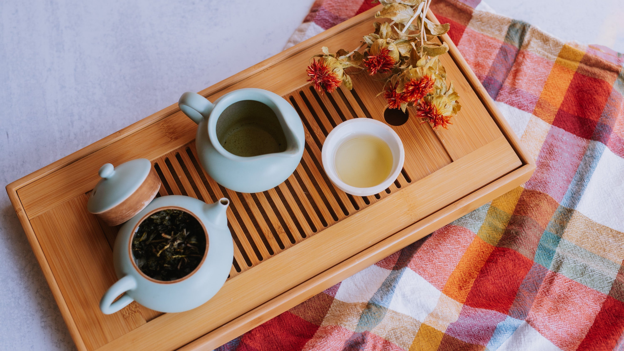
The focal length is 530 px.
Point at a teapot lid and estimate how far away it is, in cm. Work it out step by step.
Pixel: (123, 190)
Edges: (93, 213), (152, 169)
Size in pixels = √((152 - 93)² + (213 - 169)²) = 74 px
Real size ≈ 5.9 cm
Depth = focal length × real size / size in pixels = 530 × 5.9 / 74 = 42.3 cm
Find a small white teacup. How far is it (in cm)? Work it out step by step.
Pixel: (355, 132)
Edges: (321, 151), (404, 152)
Size in pixels = √((404 - 321)² + (152 - 151)²) = 83 px
Real size ≈ 7.4 cm
Depth = focal length × real size / size in pixels = 530 × 7.4 / 83 = 47.3 cm
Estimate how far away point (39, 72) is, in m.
0.647
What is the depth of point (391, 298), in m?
0.548
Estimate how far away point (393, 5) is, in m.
0.452
